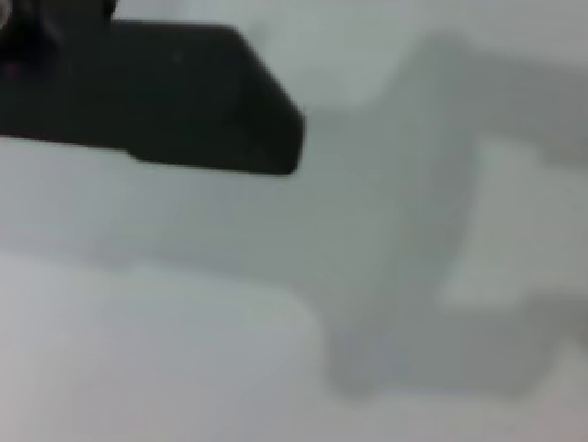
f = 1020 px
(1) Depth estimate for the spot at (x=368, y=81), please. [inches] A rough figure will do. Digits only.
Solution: 11
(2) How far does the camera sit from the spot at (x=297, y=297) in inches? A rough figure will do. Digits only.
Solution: 10
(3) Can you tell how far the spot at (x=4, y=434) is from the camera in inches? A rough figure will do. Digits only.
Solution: 12
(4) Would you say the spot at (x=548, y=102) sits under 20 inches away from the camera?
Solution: Yes
